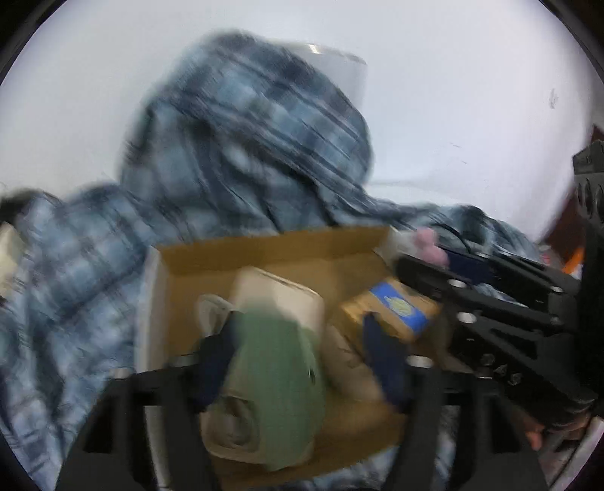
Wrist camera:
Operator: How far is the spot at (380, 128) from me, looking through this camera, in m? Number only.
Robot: 0.34
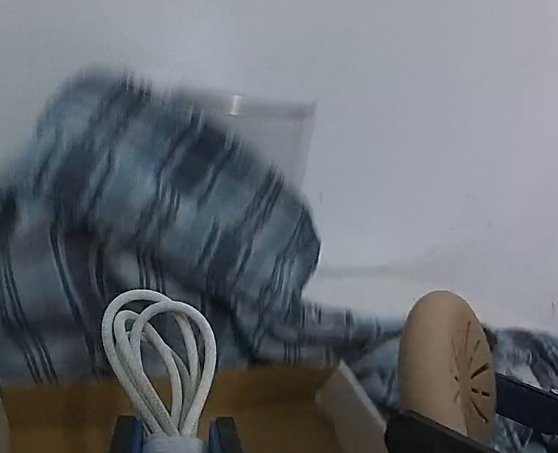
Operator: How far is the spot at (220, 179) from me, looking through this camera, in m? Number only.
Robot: 0.25
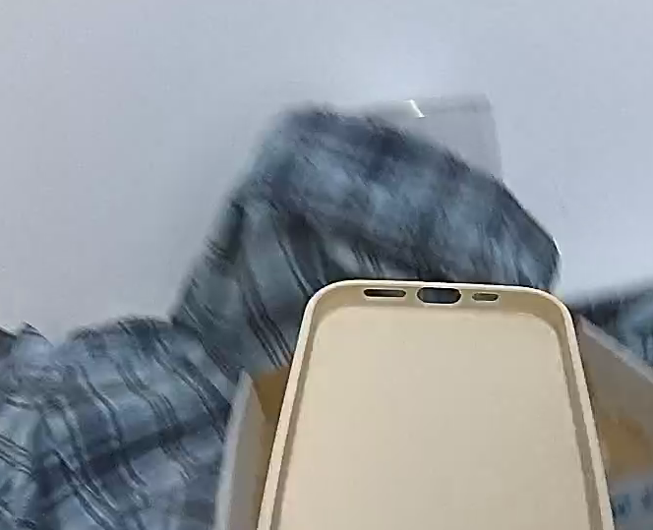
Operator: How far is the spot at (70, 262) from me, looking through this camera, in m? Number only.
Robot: 0.55
